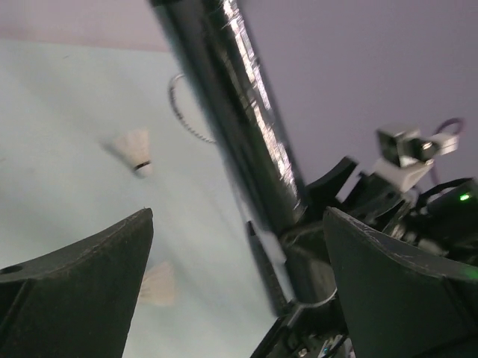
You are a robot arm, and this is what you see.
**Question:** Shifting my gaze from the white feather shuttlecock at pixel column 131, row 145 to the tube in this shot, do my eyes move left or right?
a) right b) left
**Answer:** a)

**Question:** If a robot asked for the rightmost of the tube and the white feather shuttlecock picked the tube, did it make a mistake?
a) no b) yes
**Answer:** a)

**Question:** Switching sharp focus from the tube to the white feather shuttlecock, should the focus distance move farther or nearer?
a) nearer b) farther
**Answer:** b)

